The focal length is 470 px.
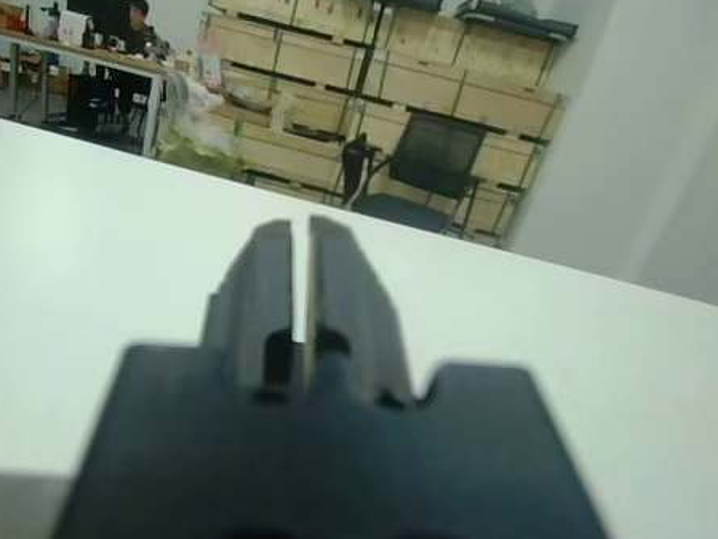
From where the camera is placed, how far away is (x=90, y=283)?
322 millimetres

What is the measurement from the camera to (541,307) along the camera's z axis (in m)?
0.523

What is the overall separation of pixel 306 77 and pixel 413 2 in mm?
780

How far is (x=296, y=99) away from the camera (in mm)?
3156

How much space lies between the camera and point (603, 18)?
2444 millimetres

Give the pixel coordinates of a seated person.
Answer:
(136, 13)

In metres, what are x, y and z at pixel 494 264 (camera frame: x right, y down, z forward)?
(0.171, -0.006, 0.627)

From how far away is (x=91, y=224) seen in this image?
414 millimetres

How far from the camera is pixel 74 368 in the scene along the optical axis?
239 millimetres

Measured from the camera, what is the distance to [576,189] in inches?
106.77

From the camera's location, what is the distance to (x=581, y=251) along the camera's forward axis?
109.14 inches

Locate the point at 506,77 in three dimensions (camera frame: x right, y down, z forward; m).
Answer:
(0.861, -1.137, 2.917)

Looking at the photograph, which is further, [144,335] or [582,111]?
[582,111]

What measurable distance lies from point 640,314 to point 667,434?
270mm

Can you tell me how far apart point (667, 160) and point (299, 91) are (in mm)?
2118

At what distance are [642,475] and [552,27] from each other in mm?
2945

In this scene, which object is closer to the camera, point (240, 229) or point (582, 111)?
point (240, 229)

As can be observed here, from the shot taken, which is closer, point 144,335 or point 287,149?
point 144,335
